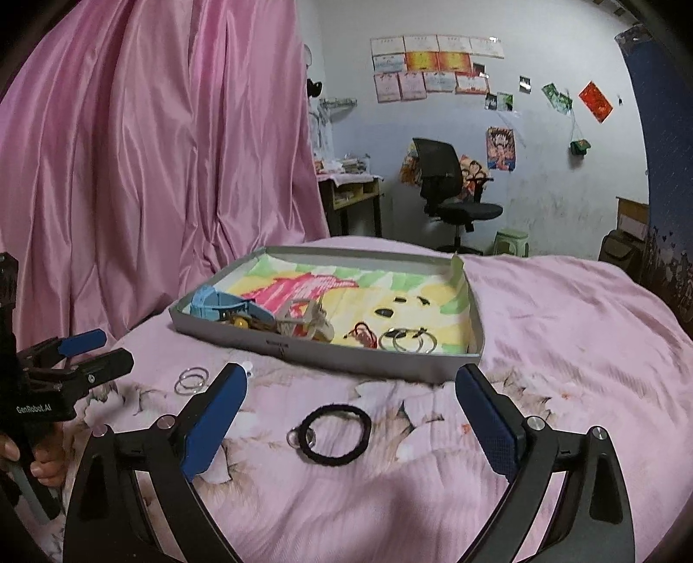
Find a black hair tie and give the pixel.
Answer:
[335,434]

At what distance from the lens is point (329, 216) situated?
1124 millimetres

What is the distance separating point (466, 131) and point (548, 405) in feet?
7.230

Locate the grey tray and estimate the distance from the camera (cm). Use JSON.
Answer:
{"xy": [368, 357], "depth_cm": 21.7}

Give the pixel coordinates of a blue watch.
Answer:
[225,305]

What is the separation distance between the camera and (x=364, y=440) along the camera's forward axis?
0.539ft

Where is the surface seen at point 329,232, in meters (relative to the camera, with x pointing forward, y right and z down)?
(1.124, -0.081, -0.255)

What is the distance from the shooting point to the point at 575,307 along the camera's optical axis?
0.298m

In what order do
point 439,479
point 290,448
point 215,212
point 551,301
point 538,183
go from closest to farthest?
1. point 439,479
2. point 290,448
3. point 551,301
4. point 215,212
5. point 538,183

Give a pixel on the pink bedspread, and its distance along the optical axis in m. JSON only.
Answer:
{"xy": [562, 346], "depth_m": 0.227}

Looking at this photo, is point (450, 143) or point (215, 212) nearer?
point (215, 212)

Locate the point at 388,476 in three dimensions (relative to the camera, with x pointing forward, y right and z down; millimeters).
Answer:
(133, 24, 112)

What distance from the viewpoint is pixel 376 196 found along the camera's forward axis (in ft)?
6.759

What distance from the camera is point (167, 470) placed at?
0.043 metres

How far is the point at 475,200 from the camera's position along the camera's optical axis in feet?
5.947

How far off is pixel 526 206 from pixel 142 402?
7.987 feet

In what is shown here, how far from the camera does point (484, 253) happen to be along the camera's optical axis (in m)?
2.029

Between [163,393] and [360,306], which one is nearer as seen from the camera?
[163,393]

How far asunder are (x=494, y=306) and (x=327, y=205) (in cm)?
92.7

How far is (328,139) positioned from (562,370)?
7.366ft

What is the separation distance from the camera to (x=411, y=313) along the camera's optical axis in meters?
0.320
